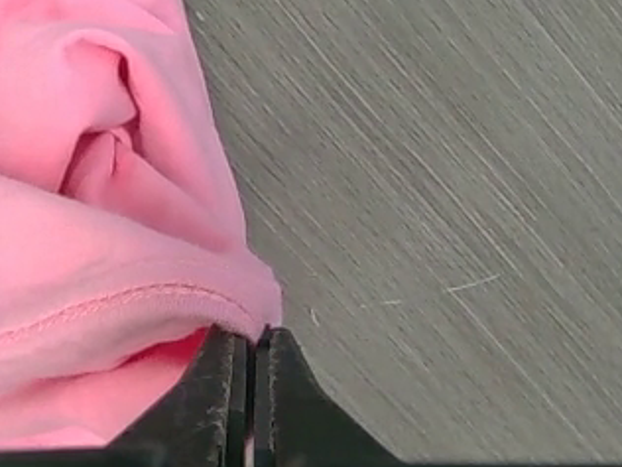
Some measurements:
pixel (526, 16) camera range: 387 mm
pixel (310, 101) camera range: 350 mm
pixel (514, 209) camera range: 380 mm
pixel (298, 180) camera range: 347 mm
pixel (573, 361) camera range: 387 mm
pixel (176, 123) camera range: 266 mm
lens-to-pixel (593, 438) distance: 391 mm
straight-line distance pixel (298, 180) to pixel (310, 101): 36 mm
